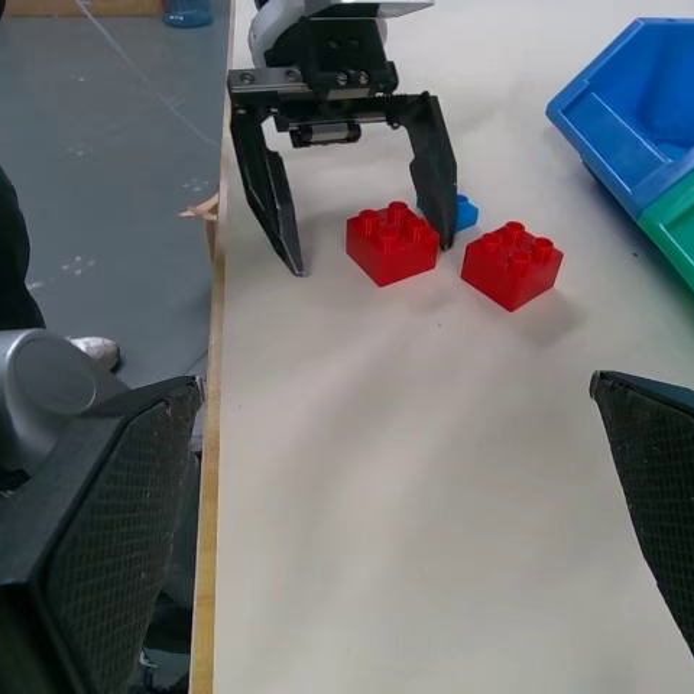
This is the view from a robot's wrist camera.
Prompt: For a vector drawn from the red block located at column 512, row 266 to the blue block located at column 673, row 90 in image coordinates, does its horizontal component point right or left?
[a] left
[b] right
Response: [b]

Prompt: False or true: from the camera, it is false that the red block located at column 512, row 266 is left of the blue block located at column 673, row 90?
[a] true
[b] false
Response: [b]

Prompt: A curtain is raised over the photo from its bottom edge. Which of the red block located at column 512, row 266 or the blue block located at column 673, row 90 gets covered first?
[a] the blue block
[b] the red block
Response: [b]

